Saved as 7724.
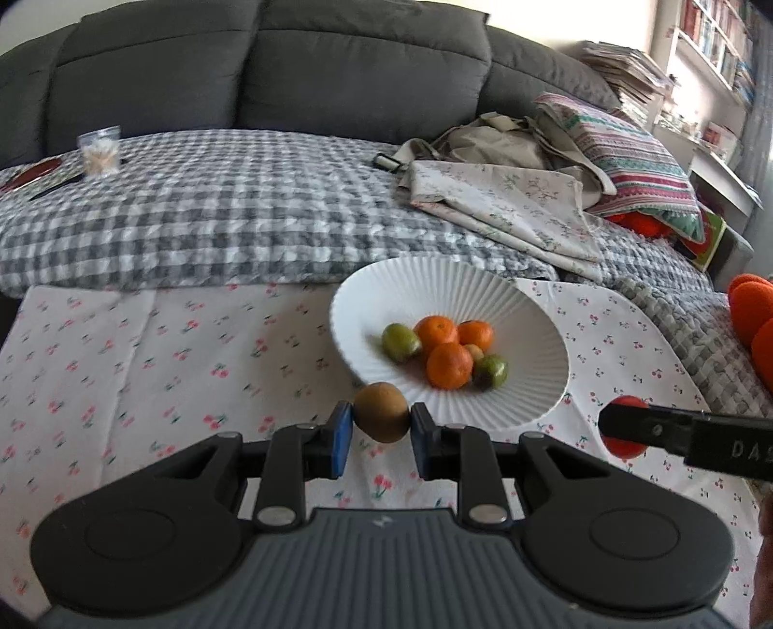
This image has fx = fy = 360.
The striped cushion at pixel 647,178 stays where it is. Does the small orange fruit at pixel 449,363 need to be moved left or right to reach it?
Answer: Right.
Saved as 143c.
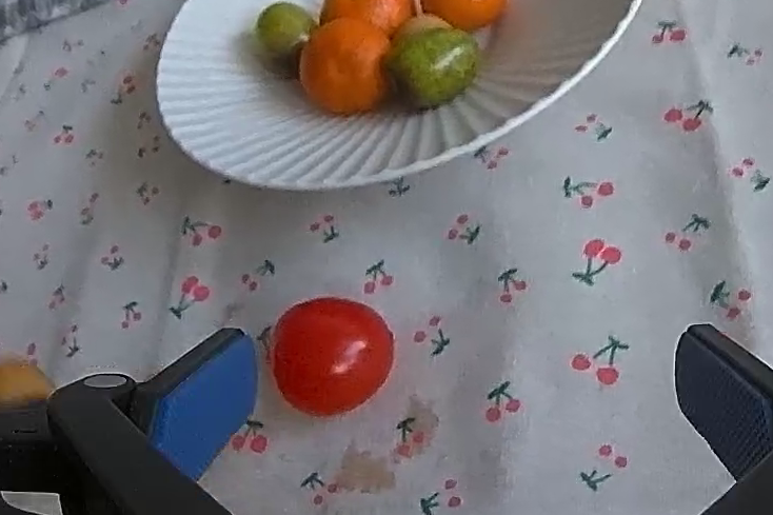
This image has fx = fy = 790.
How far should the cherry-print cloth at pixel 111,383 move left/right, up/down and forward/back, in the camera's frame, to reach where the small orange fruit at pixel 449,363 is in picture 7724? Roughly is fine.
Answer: Right 277 mm, up 20 mm, forward 33 mm.
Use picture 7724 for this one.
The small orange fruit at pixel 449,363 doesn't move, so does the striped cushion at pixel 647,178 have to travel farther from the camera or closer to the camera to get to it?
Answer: Closer.
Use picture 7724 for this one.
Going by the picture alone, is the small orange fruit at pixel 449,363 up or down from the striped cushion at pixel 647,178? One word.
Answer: Down.
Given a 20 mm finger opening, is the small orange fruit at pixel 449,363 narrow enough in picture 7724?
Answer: Nope.
